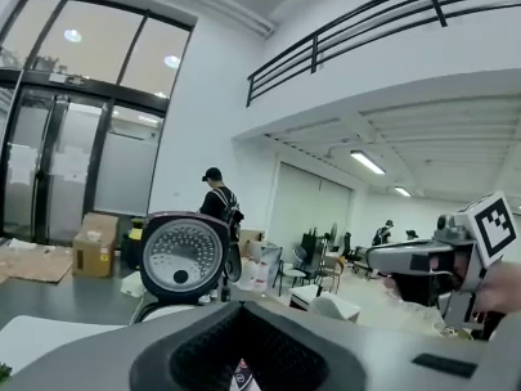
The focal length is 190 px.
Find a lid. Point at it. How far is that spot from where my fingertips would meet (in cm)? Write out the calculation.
Where the fingertips would meet: at (254, 295), depth: about 11.0 cm
Lid: at (183, 255), depth: about 54.7 cm
Forward = object depth - fingertip depth = 54.7 - 11.0 = 43.7 cm
Right of the fingertips: about -17.8 cm
Down from the fingertips: about 9.0 cm
Total distance = sqrt(forward^2 + right^2 + down^2) = sqrt(43.7^2 + (-17.8)^2 + 9.0^2) = 48.0 cm
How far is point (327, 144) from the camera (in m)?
3.388
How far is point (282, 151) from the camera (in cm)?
398.6
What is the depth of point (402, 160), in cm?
298.9
